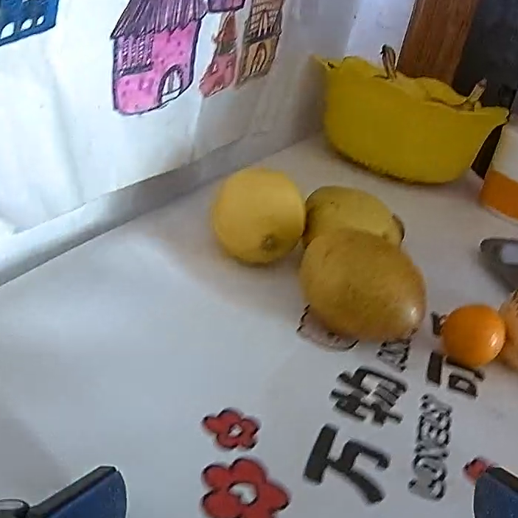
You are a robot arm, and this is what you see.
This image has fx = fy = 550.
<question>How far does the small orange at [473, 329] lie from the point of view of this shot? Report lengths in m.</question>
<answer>0.27 m</answer>
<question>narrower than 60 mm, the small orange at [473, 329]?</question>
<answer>yes</answer>
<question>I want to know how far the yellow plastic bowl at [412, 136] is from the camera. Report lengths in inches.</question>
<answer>19 in</answer>
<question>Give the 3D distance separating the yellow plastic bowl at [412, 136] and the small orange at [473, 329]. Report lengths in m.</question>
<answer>0.28 m</answer>
